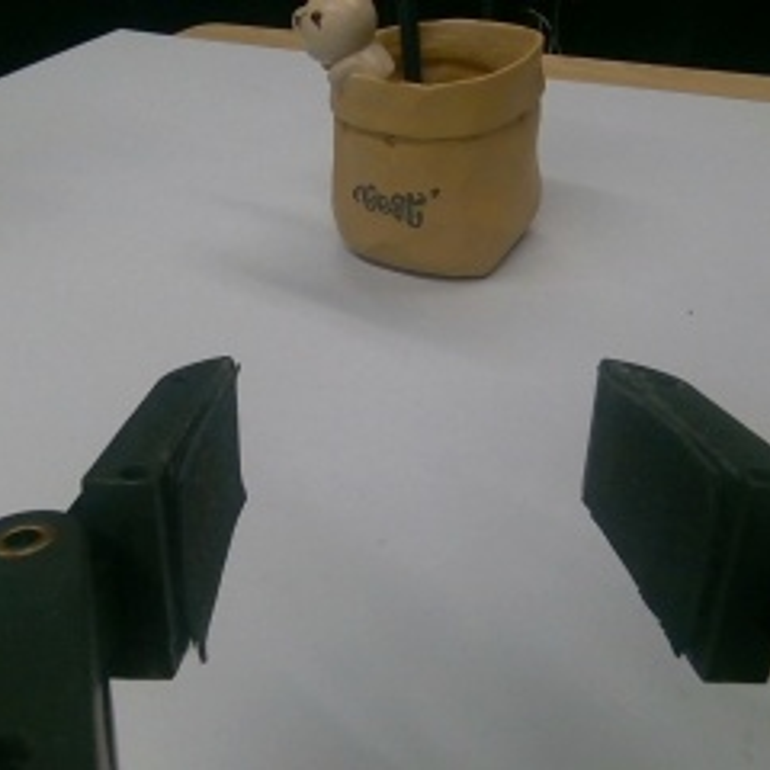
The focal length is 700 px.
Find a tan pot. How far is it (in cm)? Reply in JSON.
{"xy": [434, 136], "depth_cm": 23.6}
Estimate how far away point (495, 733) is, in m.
0.15
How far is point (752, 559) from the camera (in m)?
0.07
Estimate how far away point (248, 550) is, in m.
0.20
